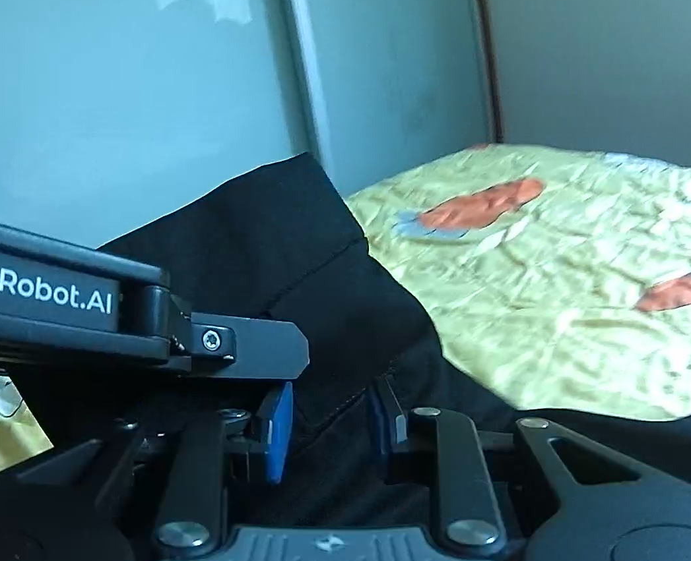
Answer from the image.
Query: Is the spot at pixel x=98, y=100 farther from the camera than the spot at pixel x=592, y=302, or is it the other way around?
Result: the spot at pixel x=98, y=100
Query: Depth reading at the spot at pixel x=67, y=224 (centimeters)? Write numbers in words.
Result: eighty-three centimetres
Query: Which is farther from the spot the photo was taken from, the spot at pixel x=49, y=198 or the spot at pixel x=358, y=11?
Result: the spot at pixel x=358, y=11
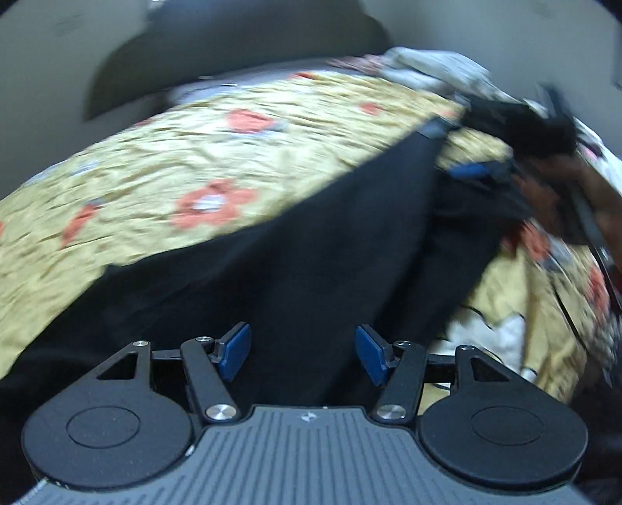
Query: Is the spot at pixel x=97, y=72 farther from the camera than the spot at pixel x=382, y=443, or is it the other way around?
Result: the spot at pixel x=97, y=72
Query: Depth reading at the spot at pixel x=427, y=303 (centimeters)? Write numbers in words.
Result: twenty-one centimetres
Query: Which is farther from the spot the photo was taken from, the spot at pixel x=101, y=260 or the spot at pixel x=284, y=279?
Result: the spot at pixel x=101, y=260
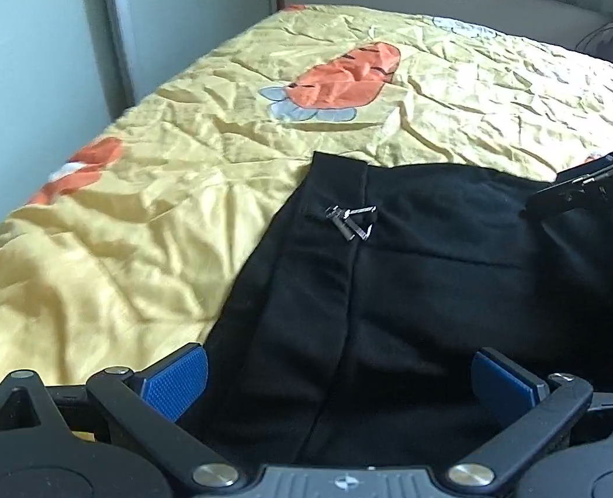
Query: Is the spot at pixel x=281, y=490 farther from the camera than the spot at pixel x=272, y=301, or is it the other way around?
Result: the spot at pixel x=272, y=301
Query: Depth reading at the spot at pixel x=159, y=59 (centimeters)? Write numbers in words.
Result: ninety centimetres
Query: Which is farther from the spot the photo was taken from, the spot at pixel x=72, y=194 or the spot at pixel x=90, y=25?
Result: the spot at pixel x=90, y=25
